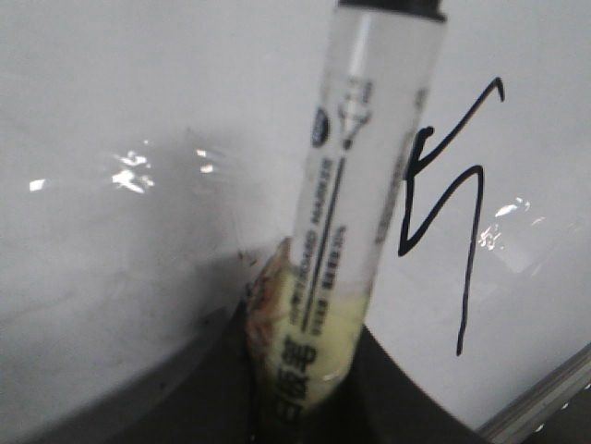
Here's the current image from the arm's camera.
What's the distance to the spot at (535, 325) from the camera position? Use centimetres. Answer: 21.5 cm, roughly.
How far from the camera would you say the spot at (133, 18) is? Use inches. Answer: Somewhere near 3.9 in.
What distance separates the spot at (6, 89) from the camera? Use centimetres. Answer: Roughly 8.9 cm from the viewpoint.
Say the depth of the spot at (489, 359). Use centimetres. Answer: I'd estimate 19.9 cm.
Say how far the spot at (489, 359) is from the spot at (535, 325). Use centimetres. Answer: Just about 3.4 cm.
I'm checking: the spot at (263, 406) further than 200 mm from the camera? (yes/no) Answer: No
